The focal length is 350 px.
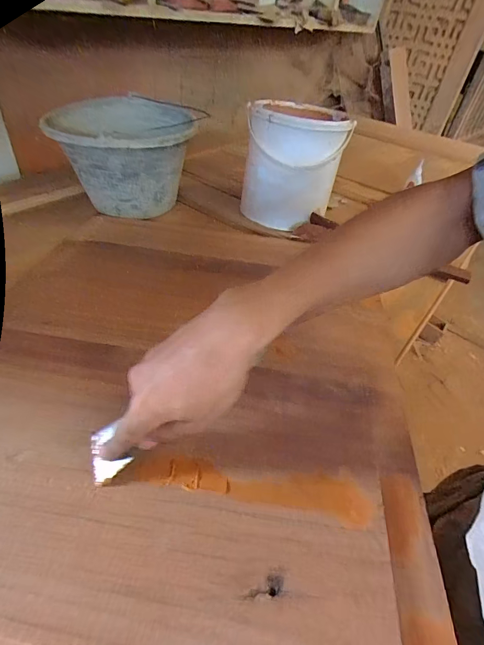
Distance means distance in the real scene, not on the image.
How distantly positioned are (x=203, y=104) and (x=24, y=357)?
1416 millimetres

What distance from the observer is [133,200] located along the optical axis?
0.64m

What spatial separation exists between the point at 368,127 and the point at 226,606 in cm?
149.3

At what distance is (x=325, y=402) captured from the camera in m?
0.37

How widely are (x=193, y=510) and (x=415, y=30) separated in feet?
7.24

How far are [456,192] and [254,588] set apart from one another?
334 millimetres

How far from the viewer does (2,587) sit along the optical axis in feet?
0.78

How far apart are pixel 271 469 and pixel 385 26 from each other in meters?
2.20

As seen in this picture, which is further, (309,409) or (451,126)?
(451,126)

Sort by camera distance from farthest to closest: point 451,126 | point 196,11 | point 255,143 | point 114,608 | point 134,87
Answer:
point 451,126, point 134,87, point 196,11, point 255,143, point 114,608

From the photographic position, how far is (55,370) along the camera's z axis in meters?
0.38

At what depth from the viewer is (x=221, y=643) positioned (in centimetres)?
22.3

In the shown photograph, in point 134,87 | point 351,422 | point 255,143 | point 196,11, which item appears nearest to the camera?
point 351,422

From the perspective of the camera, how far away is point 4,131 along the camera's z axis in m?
0.88

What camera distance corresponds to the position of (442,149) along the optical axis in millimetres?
1259

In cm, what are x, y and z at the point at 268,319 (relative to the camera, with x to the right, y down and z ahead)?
(1.8, -0.2, 23.3)

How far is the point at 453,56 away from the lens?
1.61m

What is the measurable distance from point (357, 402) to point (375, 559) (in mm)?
148

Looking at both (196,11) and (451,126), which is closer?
(196,11)

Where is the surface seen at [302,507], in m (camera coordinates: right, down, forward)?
(0.050, 0.152, 0.287)

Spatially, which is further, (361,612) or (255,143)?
(255,143)

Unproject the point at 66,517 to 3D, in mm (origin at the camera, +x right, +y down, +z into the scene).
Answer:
(-136, 151, 271)

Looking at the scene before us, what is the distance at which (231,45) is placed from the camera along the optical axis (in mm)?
1089
